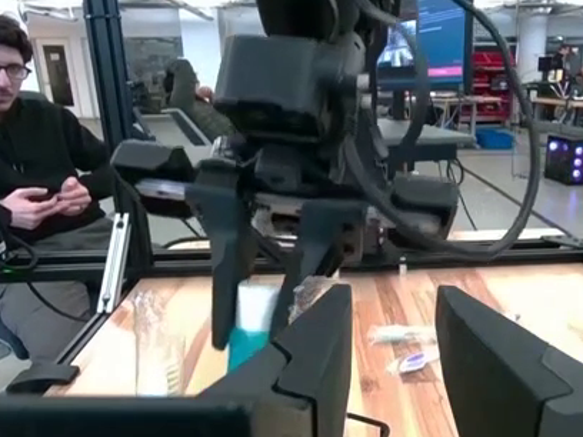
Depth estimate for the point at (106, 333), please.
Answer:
61 cm
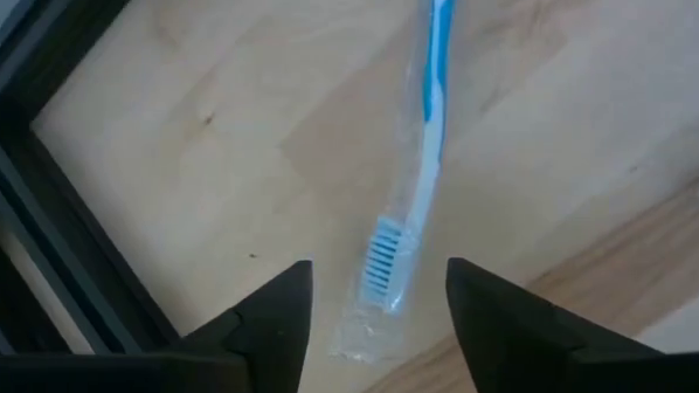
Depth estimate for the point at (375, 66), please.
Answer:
14 cm
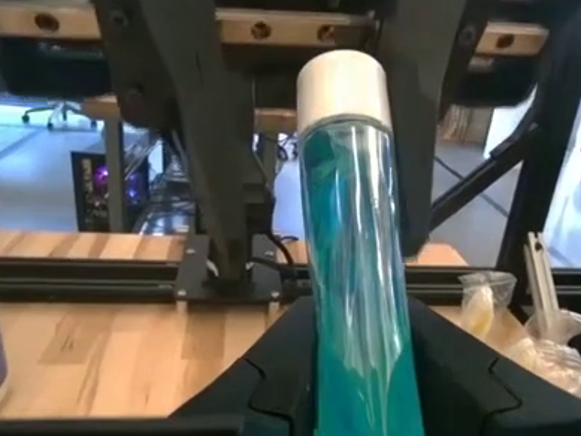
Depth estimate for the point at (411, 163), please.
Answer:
11 cm
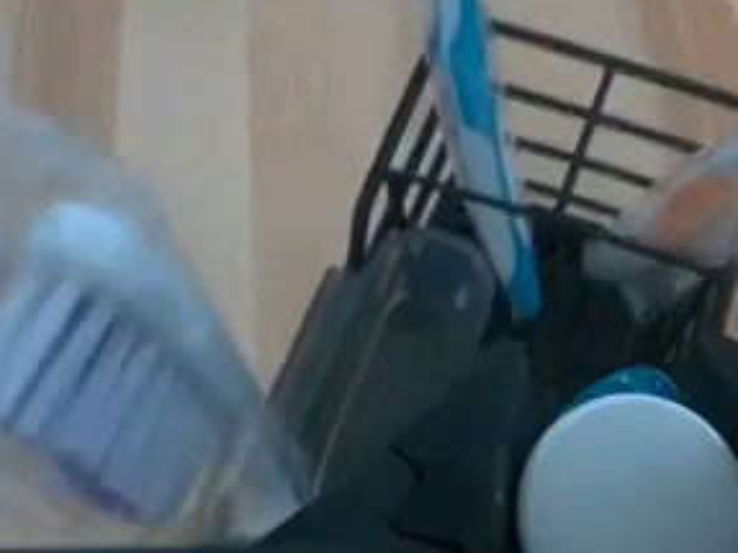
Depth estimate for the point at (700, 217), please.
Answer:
13 cm
